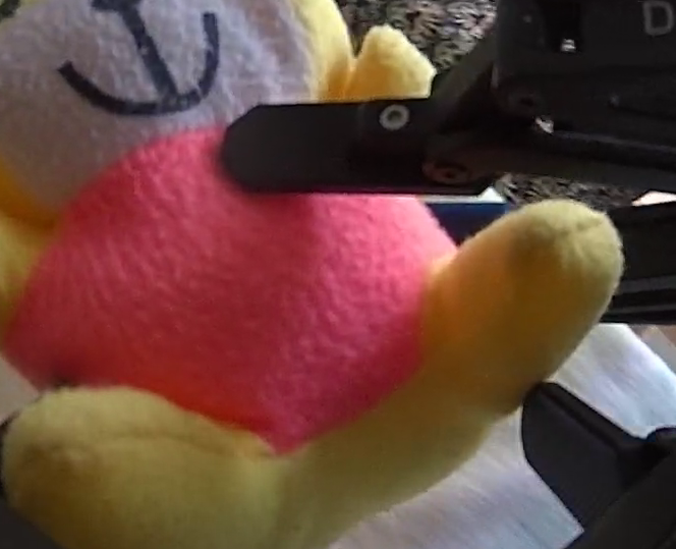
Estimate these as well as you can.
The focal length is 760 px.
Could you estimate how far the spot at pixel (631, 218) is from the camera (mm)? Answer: 169
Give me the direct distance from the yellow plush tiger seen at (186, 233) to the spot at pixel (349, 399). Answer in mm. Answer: 41
